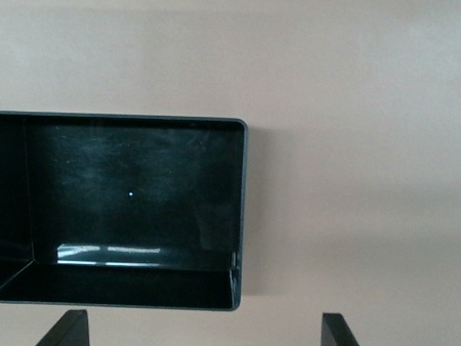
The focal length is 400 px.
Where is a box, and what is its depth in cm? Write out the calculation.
Pixel: (108, 210)
Opposite edges: (103, 304), (109, 115)
Size in the image = sqrt((109 - 103)**2 + (304 - 115)**2) = 189 px
Physical size ~ 25.0 cm
Depth = focal length * physical size / size in the image = 400 * 25.0 / 189 = 52.9 cm
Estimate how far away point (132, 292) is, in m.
0.520
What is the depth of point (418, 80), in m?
0.540
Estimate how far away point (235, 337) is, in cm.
60.3
